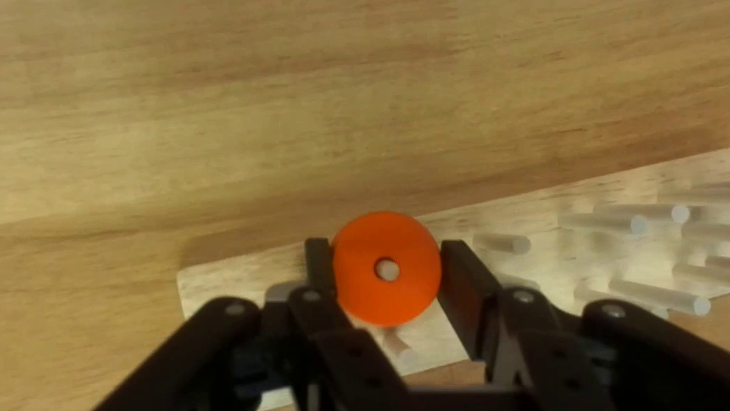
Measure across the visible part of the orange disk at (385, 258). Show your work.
True span ≈ 3.6 cm
Endpoints: (381, 212), (392, 325)
Span in the image = √((392 - 381)² + (325 - 212)²) = 114 px
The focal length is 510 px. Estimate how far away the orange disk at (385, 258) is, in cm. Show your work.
Depth = focal length · true span / span in the image = 510 · 3.6 / 114 = 16.1 cm
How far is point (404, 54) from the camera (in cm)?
18.9
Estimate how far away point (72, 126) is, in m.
0.18
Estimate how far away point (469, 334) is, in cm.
14.1
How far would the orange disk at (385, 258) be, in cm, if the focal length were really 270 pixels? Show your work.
Depth = focal length · true span / span in the image = 270 · 3.6 / 114 = 8.5 cm
